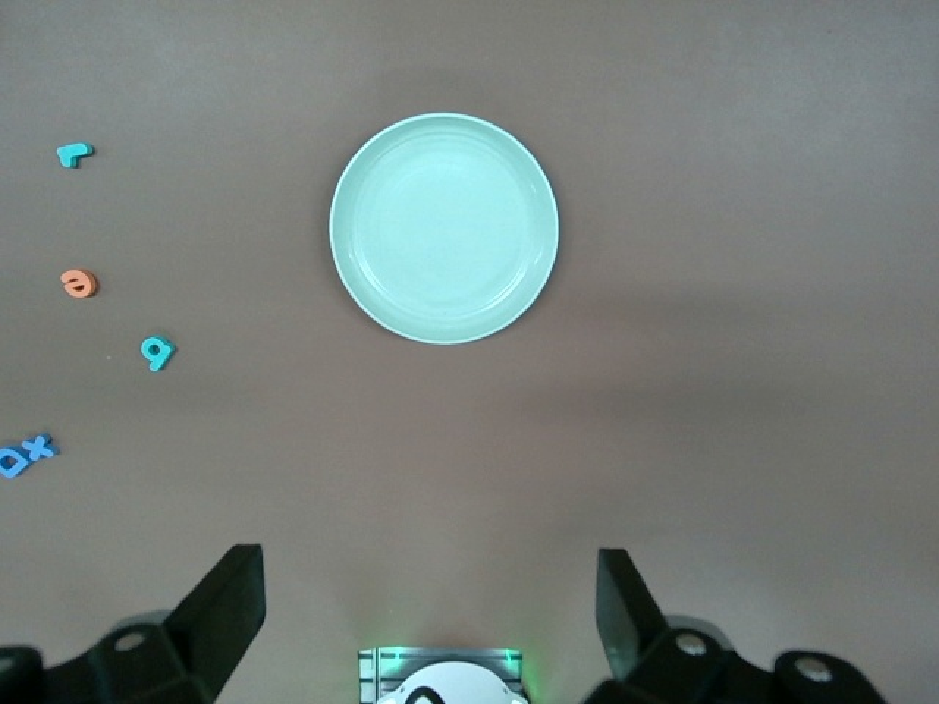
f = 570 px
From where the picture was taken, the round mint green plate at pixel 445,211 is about 506 mm away.
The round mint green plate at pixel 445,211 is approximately 197 mm in width.
